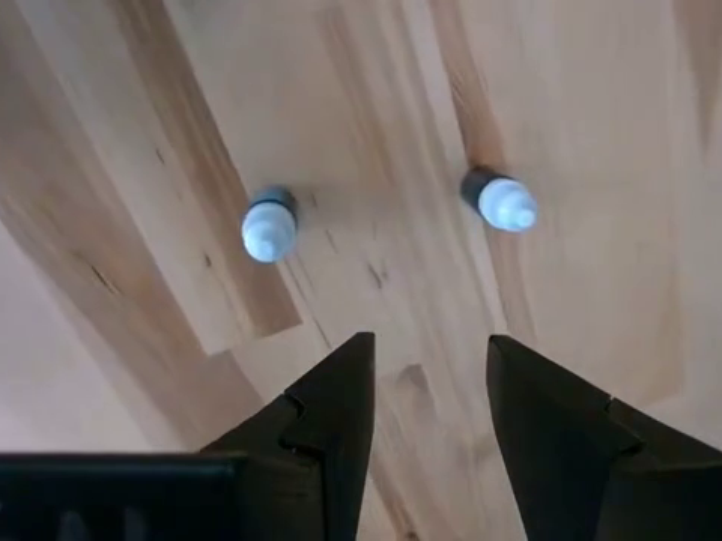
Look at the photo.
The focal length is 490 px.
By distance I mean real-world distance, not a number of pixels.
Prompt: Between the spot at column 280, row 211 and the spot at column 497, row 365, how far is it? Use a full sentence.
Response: The actual distance between the spot at column 497, row 365 and the spot at column 280, row 211 is close to 0.099 m.

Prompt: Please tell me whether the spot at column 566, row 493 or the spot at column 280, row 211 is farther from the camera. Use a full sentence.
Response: Of the pair the spot at column 566, row 493 and the spot at column 280, row 211, the one farther out is the spot at column 280, row 211.

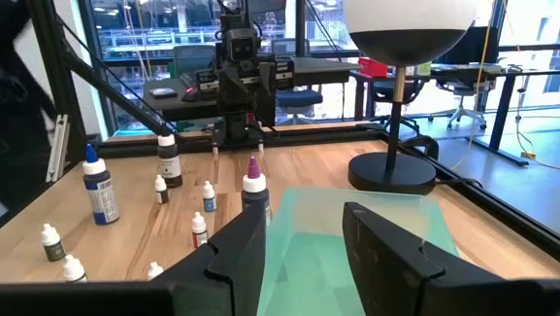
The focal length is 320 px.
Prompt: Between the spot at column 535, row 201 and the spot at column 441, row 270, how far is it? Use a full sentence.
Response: The actual distance between the spot at column 441, row 270 and the spot at column 535, row 201 is close to 2.618 m.

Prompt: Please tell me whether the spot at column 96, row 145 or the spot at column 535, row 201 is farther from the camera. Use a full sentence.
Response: Of the pair the spot at column 96, row 145 and the spot at column 535, row 201, the one farther out is the spot at column 535, row 201.

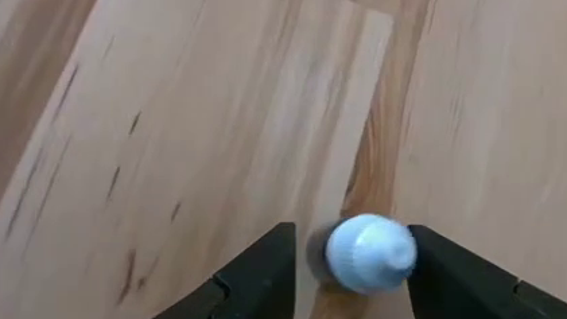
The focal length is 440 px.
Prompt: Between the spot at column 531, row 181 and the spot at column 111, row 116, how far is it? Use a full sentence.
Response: The actual distance between the spot at column 111, row 116 and the spot at column 531, row 181 is close to 0.140 m.

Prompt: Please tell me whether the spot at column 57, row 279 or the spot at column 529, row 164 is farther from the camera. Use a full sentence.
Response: Of the pair the spot at column 57, row 279 and the spot at column 529, row 164, the one farther out is the spot at column 529, row 164.

